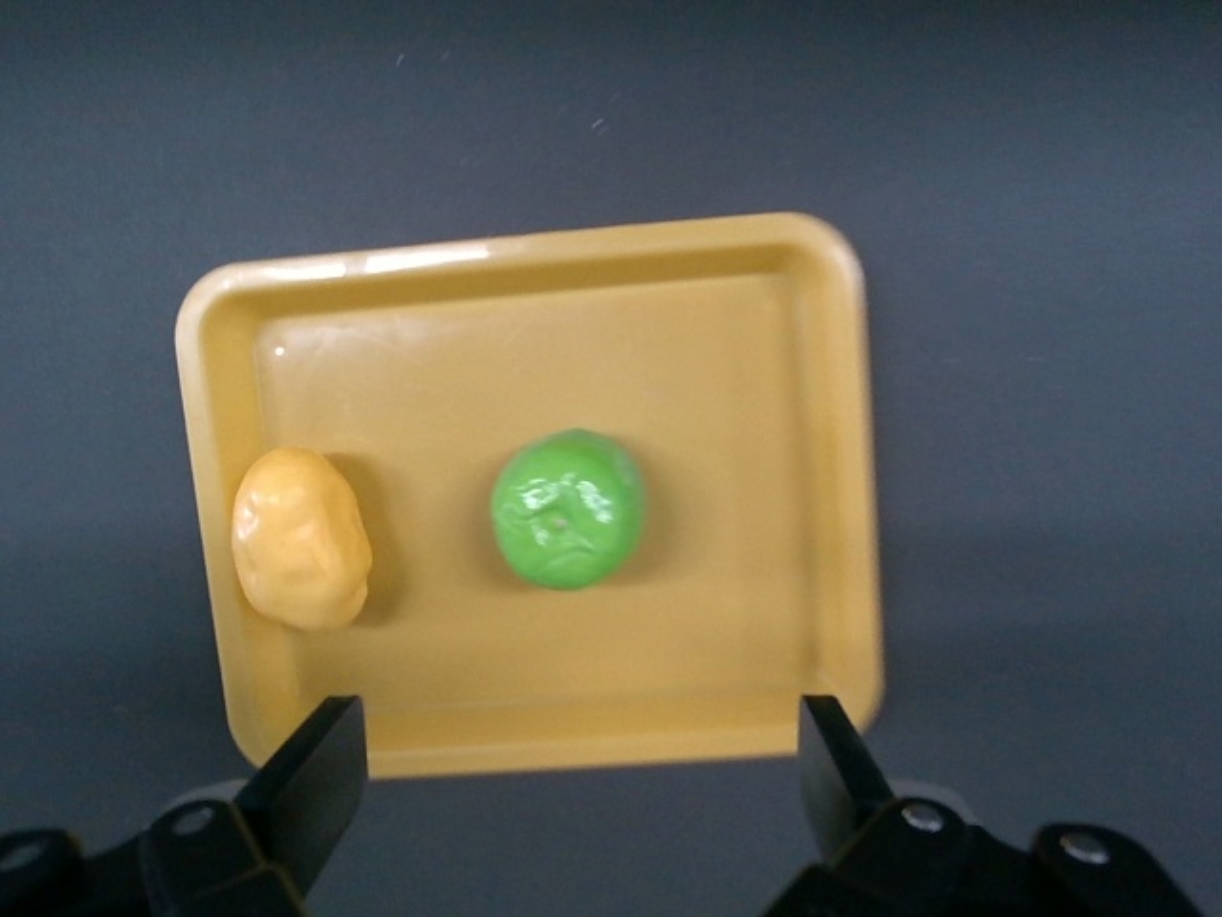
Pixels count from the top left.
how wide would u say the tray @ [701, 342] is
[centimetres] Tell me briefly.

The tray @ [701, 342]: about 32.3 cm.

How far does the tray @ [701, 342] lie from the point of view of this shot? [centimetres] Tell me briefly.

37.2 cm.

